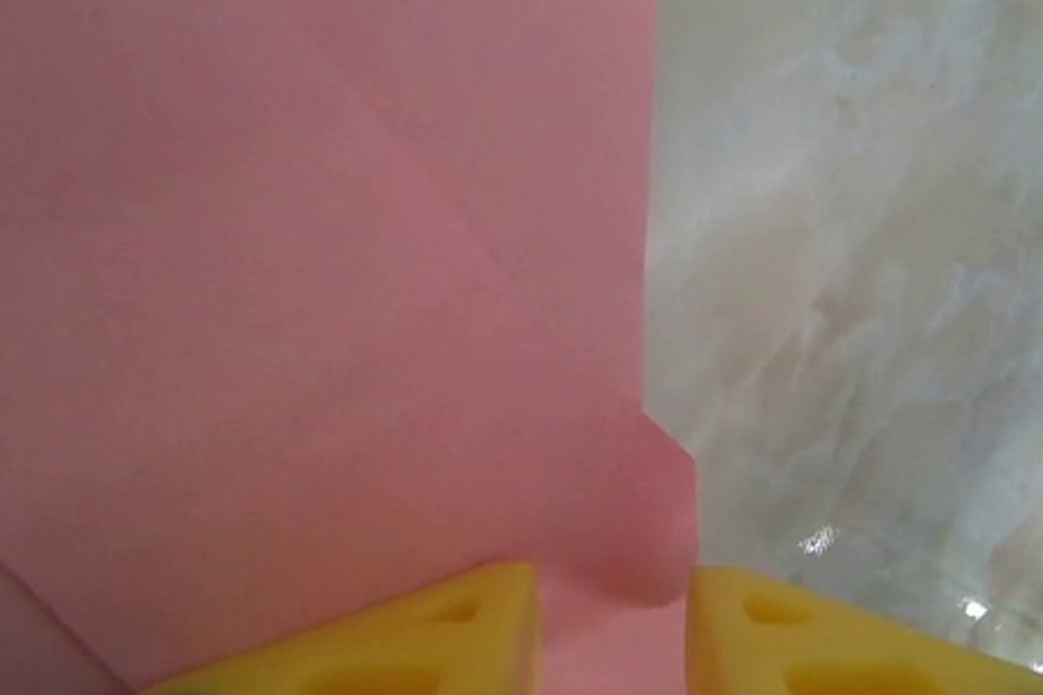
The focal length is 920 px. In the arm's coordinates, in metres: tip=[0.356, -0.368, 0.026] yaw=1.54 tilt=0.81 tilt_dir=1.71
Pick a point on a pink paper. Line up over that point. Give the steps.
Pink paper: pixel (488, 15)
Where the gripper would land: (573, 581)
Gap right in the image ≈ -0.009 m
Gap up in the image ≈ 0.058 m
Image right, in the arm's axes = (cos(yaw), sin(yaw)) = (cos(1.54), sin(1.54)) = (0.031, 1.000)
Image up, in the arm's axes = (-sin(yaw), cos(yaw)) = (-1.000, 0.031)
Move = gap right × image right + gap up × image up = -0.009 × (0.031, 1.000) + 0.058 × (-1.000, 0.031) = (-0.058, -0.007) m
Target = tip + move = (0.356, -0.368) + (-0.058, -0.007) = (0.298, -0.375) m
Distance to move = √((-0.058)² + (-0.007)²) = 0.058 m
Lined up before moving (within 0.02 m)? 0.058 ≥ 0.02, so no
